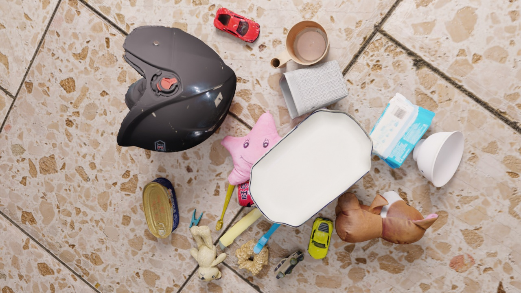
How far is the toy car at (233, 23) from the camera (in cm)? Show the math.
Edges: (215, 15), (258, 35)
True size ≈ 10.5 cm
Apparent size = sqrt((258 - 215)^2 + (35 - 15)^2) = 47 px
Focal length ≈ 370 px
Distance from the camera = focal length * true size / apparent size = 370 * 10.5 / 47 = 82.7 cm
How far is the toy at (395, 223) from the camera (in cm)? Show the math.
Edges: (335, 215), (437, 218)
True size ≈ 21.8 cm
Apparent size = sqrt((437 - 335)^2 + (218 - 215)^2) = 102 px
Distance from the camera = focal length * true size / apparent size = 370 * 21.8 / 102 = 79.1 cm
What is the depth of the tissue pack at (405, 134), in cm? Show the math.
Edges: (425, 108), (389, 166)
True size ≈ 14.1 cm
Apparent size = sqrt((425 - 389)^2 + (166 - 108)^2) = 68 px
Distance from the camera = focal length * true size / apparent size = 370 * 14.1 / 68 = 76.7 cm
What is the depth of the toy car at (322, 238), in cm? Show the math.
Edges: (324, 218), (315, 258)
True size ≈ 9.8 cm
Apparent size = sqrt((324 - 315)^2 + (258 - 218)^2) = 41 px
Distance from the camera = focal length * true size / apparent size = 370 * 9.8 / 41 = 88.4 cm
